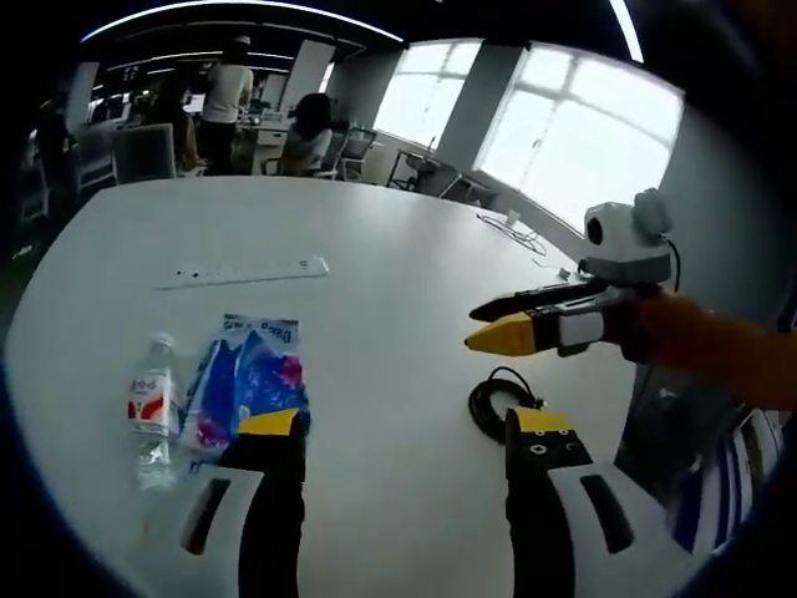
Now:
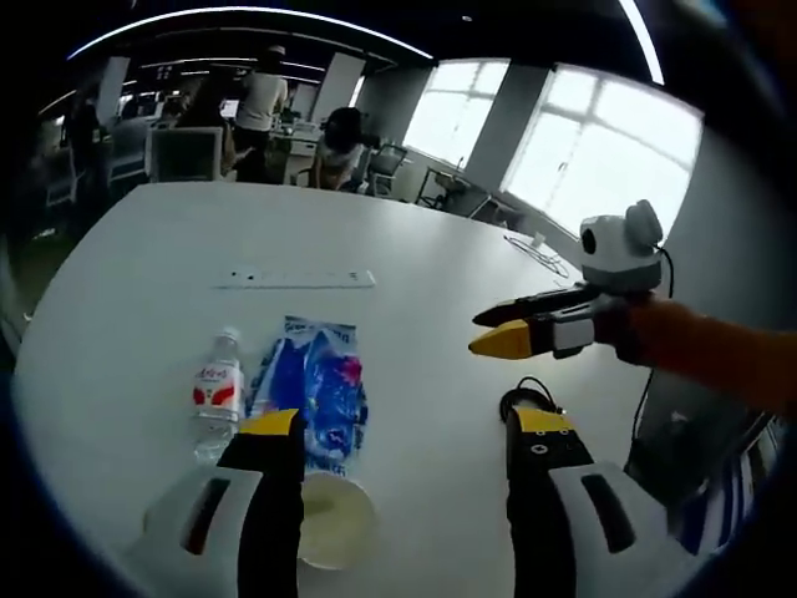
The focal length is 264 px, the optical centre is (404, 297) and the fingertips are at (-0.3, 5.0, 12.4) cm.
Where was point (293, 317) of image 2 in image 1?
[232, 314]
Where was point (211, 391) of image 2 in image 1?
[140, 404]
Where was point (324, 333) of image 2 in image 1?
[257, 332]
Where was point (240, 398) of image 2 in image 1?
[171, 409]
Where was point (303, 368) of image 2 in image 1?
[234, 373]
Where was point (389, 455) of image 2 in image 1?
[339, 460]
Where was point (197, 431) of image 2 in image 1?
[135, 446]
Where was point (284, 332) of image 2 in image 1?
[221, 332]
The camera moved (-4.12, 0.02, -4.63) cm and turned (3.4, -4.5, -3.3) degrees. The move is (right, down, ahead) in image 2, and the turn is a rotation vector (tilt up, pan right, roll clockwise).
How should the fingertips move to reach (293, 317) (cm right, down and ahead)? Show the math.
In image 1: (232, 314)
Lens distortion: too large to triangulate
Depth by eye ~ 33.6 cm
Right of the camera ~ -15.2 cm
Down from the camera ~ 2.7 cm
Offset = (right, down, depth) - fingertips = (-15.2, 2.7, 33.6) - (-0.3, 5.0, 12.4) = (-14.9, -2.3, 21.2) cm
Between the fingers? no
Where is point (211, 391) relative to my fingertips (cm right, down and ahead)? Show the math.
In image 1: (140, 404)
Lens distortion: too large to triangulate
Depth by eye ~ 17.6 cm
Right of the camera ~ -17.3 cm
Down from the camera ~ 8.4 cm
Offset = (right, down, depth) - fingertips = (-17.3, 8.4, 17.6) - (-0.3, 5.0, 12.4) = (-17.0, 3.4, 5.2) cm
Between the fingers? no
